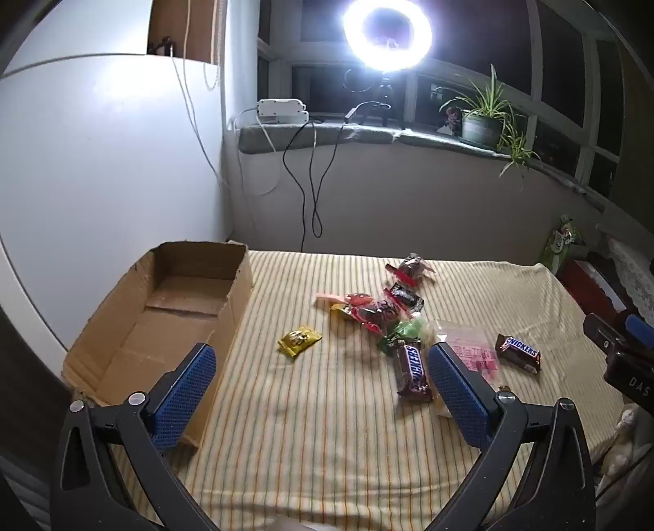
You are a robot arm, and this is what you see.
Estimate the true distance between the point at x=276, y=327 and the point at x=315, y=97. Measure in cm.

135 centimetres

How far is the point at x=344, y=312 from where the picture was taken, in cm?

29 centimetres

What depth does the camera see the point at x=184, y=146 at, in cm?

43 centimetres

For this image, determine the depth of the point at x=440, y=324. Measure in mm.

260 millimetres

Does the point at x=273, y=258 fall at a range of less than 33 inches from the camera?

yes

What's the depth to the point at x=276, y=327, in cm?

30 centimetres

